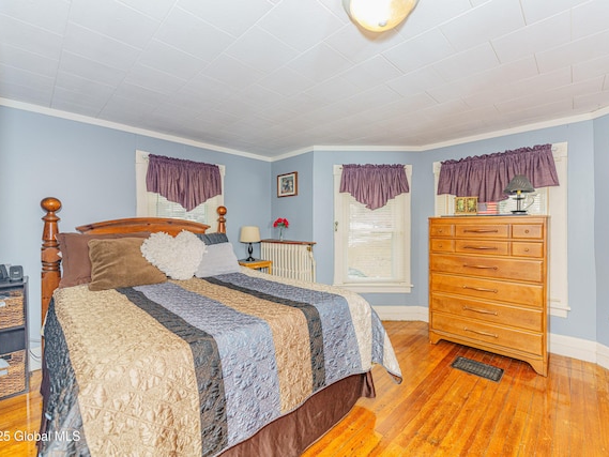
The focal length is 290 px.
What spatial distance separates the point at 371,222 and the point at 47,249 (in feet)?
10.9

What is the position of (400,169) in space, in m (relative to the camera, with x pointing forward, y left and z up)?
(3.72, -1.24, 0.75)

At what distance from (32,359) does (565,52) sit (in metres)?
4.45

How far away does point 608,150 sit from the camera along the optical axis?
2471 millimetres

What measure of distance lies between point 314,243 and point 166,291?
1.94 meters

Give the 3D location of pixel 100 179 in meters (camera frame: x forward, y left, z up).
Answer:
(2.95, 2.00, 0.48)

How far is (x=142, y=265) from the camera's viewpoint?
2.36m

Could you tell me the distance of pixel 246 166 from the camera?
4.21 meters

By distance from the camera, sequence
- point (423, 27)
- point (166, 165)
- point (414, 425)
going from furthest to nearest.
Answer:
1. point (166, 165)
2. point (414, 425)
3. point (423, 27)

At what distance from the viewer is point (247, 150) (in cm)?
408

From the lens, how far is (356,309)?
76.2 inches

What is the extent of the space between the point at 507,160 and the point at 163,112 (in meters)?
3.45

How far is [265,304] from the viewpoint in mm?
1795

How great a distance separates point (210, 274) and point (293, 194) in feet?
5.88

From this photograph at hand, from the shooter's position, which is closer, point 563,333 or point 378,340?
point 378,340

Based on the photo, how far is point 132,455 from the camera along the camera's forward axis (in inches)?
39.5

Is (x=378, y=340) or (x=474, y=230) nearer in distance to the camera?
(x=378, y=340)

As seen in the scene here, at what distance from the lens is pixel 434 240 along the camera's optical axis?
3010mm

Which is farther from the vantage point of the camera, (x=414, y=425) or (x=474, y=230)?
(x=474, y=230)

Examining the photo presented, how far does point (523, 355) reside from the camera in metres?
2.43

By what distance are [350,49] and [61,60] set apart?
181cm

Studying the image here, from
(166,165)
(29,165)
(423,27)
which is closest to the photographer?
(423,27)

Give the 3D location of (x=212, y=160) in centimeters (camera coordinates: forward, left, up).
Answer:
(383, 118, 88)
